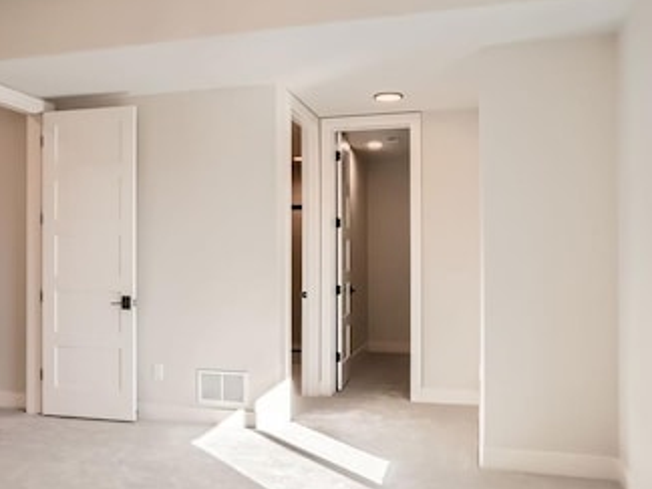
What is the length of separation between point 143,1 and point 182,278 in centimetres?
196

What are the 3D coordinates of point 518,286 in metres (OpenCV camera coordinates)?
(1.09, 0.25, 3.60)

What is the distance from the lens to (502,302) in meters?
3.62

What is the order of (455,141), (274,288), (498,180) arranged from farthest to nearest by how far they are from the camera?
1. (455,141)
2. (274,288)
3. (498,180)

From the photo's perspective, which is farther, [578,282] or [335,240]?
[335,240]

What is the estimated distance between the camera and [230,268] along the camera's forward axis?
14.6 feet

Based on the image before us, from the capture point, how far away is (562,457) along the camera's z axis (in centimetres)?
351

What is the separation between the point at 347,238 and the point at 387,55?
245 cm

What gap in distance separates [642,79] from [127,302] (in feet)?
11.4

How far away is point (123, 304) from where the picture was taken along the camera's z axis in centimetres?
444

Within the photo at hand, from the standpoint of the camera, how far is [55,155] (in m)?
4.59

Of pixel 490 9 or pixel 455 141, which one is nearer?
pixel 490 9

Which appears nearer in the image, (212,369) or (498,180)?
(498,180)

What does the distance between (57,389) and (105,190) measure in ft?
5.16

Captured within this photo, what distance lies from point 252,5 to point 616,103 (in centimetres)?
203

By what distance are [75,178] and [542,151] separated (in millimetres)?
3259

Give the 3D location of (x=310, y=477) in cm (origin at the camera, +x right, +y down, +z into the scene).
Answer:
(-9, 128, 333)

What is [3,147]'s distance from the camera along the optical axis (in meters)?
4.87

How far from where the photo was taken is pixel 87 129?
4.55 m

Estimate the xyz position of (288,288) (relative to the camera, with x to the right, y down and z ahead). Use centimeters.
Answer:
(-30, 34, 468)

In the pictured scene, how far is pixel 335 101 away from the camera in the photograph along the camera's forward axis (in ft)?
16.2

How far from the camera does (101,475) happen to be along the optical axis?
329 cm

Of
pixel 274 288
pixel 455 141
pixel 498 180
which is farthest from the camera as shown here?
pixel 455 141
